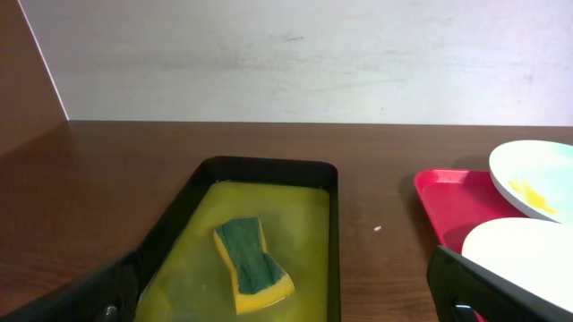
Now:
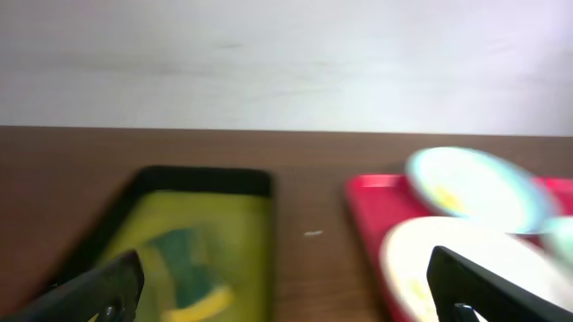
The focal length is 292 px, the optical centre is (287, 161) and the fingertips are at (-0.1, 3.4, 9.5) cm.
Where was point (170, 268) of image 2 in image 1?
[231, 255]
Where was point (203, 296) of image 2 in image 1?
[270, 283]
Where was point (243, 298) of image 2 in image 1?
[307, 288]
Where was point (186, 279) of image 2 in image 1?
[251, 266]
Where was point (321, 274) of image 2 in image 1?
[387, 271]
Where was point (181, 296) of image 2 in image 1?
[245, 282]
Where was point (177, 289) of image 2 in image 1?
[239, 275]
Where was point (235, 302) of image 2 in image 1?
[299, 291]
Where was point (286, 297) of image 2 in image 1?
[350, 291]
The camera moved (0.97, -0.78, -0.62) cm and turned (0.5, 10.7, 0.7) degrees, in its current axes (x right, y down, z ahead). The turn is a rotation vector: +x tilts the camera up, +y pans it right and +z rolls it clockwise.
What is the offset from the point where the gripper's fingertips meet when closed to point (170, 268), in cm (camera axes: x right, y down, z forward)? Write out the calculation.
Match in image 1: (231, 255)
Lens distortion: small
Corrected for the turn = (231, 255) rotated by (-0.5, -10.7, -0.7) degrees = (173, 264)
Parallax in y = 264 - 268 = -4 px, too small to triangulate
Depth ≈ 27.3 cm
Right of the camera = (x - centre x) × depth / focal length = (170 - 287) × 27.3 / 292 = -10.9 cm
Down from the camera = (y - centre y) × depth / focal length = (268 - 161) × 27.3 / 292 = 10.0 cm
From the fingertips = (right, down, depth) - fingertips = (-10.9, 10.0, 27.3) - (-0.1, 3.4, 9.5) = (-10.8, 6.6, 17.8) cm
If I closed now, would that point be between the fingertips? no
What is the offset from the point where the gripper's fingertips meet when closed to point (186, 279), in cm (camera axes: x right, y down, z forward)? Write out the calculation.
Match in image 1: (251, 266)
Lens distortion: small
Corrected for the turn = (251, 266) rotated by (-0.5, -10.7, -0.7) degrees = (195, 274)
Parallax in x = 195 - 186 = 9 px, too small to triangulate
Depth ≈ 25.5 cm
Right of the camera = (x - centre x) × depth / focal length = (186 - 287) × 25.5 / 292 = -8.8 cm
Down from the camera = (y - centre y) × depth / focal length = (279 - 161) × 25.5 / 292 = 10.3 cm
From the fingertips = (right, down, depth) - fingertips = (-8.8, 10.3, 25.5) - (-0.1, 3.4, 9.5) = (-8.7, 6.9, 16.0) cm
If I closed now, would that point be between the fingertips? no
